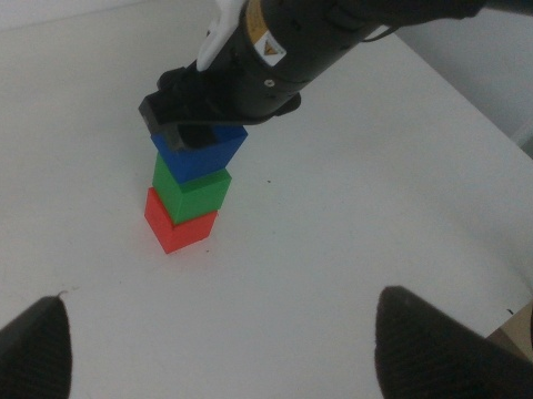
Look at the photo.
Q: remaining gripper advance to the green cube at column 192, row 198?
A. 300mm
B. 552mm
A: A
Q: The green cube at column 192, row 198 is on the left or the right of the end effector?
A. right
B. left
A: B
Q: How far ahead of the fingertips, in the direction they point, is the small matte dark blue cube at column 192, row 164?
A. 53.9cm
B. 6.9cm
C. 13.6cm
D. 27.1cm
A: D
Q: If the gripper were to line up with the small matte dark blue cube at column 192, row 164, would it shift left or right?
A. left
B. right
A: A
